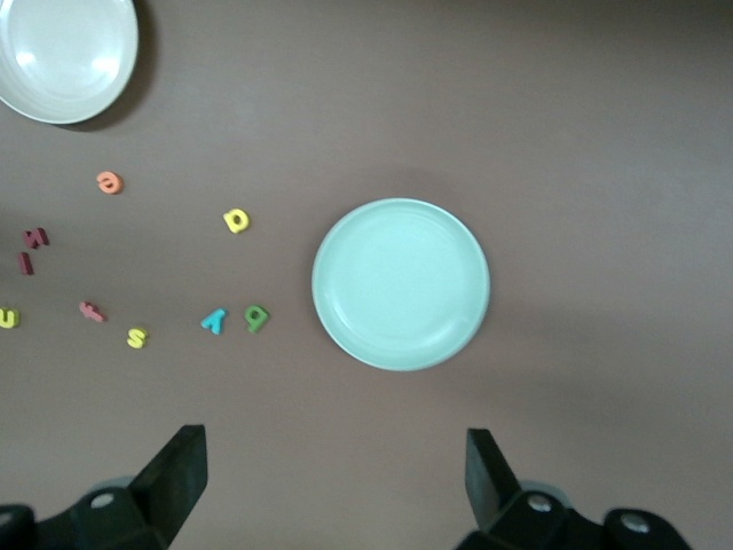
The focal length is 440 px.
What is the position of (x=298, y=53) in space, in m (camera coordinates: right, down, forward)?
(-0.079, -0.250, 0.492)

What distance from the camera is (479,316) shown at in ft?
1.652

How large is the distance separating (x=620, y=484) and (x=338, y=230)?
0.471 metres

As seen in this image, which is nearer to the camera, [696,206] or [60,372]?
[696,206]

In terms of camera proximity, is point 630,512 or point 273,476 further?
point 273,476

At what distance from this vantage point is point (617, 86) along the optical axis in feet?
1.548

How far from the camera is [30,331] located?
581mm

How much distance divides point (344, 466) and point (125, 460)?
30.4cm

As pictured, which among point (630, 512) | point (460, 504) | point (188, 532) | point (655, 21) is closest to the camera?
point (630, 512)

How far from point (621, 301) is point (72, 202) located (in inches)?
26.49

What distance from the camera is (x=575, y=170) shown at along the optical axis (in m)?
0.491

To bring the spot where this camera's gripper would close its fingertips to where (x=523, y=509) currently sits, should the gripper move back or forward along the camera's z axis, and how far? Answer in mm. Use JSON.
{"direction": "back", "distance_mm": 61}

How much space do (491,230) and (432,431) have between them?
0.855 feet

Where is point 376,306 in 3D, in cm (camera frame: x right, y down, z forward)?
(0.8, 3.6, 53.3)

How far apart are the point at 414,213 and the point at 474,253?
81 millimetres

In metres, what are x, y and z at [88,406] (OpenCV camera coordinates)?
(-0.380, 0.175, 0.594)

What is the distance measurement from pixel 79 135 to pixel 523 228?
1.769 ft

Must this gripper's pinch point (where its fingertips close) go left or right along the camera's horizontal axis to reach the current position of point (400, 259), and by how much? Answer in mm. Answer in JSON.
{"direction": "right", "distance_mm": 47}

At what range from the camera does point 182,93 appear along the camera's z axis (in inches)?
20.11

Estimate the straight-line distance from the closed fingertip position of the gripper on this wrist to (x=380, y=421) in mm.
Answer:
419

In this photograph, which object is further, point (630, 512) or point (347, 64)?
point (347, 64)

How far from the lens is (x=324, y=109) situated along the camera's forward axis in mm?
501

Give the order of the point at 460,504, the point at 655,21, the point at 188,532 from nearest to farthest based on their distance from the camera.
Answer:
the point at 655,21
the point at 460,504
the point at 188,532

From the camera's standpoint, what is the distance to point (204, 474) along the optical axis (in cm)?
15.2

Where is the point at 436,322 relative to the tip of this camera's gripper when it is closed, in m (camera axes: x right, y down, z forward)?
(0.091, -0.005, 0.365)

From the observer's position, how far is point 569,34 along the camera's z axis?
46.7 centimetres

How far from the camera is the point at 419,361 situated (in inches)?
20.71
